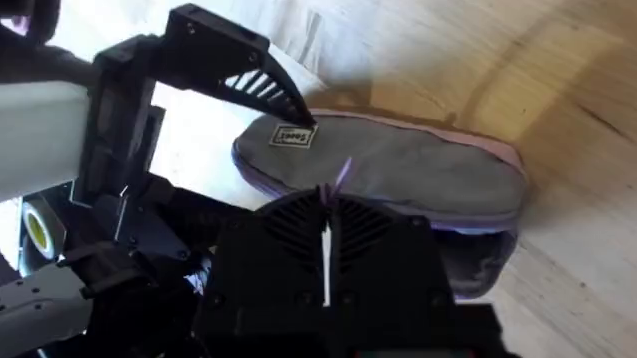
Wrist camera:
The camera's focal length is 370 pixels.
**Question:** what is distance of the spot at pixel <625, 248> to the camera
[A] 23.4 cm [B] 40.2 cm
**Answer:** [A]

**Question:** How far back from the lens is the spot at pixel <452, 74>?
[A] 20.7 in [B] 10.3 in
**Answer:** [B]

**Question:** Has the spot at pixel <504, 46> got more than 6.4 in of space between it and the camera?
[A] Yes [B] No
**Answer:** [A]

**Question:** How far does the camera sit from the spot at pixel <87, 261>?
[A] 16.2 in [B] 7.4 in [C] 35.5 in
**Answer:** [A]

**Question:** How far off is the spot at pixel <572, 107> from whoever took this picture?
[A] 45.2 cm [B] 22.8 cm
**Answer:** [B]

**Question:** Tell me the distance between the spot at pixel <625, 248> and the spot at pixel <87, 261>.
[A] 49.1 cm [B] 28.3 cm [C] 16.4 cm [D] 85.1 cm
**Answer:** [A]

